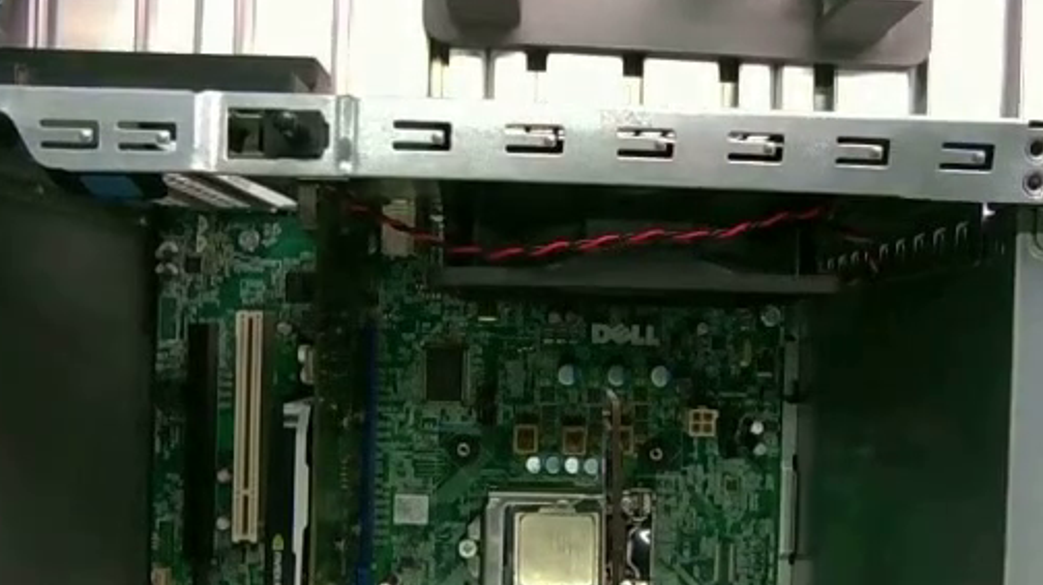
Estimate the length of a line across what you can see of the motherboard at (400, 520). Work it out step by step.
Physical size: about 24.3 cm
Endpoints: (153, 509), (776, 538)
Size in pixels = sqrt((776 - 153)^2 + (538 - 509)^2) = 624 px
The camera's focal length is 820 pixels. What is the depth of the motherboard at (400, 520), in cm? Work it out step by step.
Depth = focal length * physical size / size in pixels = 820 * 24.3 / 624 = 31.9 cm
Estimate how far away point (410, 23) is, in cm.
33.1
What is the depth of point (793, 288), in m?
0.178
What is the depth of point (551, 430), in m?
0.319
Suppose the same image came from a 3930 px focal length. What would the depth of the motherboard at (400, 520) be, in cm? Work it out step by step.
Depth = focal length * physical size / size in pixels = 3930 * 24.3 / 624 = 153.0 cm
